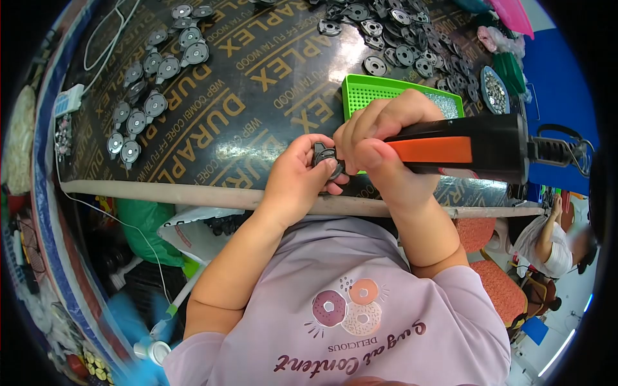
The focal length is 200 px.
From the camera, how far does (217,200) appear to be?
0.29 m

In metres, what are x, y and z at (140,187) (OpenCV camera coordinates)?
(-0.306, -0.018, 0.281)

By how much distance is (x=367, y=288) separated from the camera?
0.21 m

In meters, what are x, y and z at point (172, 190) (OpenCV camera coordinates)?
(-0.223, -0.011, 0.285)

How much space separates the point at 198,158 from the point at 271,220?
16.8 centimetres

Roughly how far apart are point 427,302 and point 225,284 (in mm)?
266

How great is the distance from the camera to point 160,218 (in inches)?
34.37

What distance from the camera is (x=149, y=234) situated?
0.79 meters

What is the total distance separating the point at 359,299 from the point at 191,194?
29.0 cm

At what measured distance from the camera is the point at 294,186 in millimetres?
225

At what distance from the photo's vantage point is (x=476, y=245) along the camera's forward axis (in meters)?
0.71

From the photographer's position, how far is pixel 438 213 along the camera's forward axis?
199 mm

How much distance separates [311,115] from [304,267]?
22.9cm

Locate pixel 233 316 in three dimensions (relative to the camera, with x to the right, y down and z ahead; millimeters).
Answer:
(-101, 175, 237)

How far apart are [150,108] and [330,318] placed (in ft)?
1.35

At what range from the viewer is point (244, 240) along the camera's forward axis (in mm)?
237

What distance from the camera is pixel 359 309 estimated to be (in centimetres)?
19.7

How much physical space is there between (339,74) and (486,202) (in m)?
0.47
